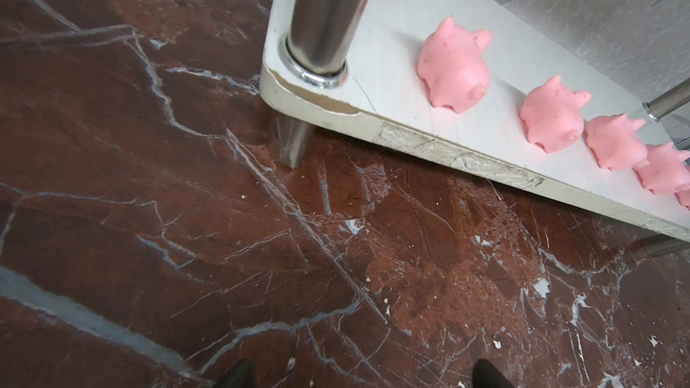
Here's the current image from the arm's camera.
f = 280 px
Comparing the pale pink pig-shaped toy seen at <454, 73> and the chrome post seen at <331, 2>, the more distant object is the pale pink pig-shaped toy.
Taking depth into account, the chrome post seen at <331, 2> and the pale pink pig-shaped toy seen at <454, 73> are 0.07 m apart.
For the pale pink pig-shaped toy seen at <454, 73>, the width is 0.04 m.
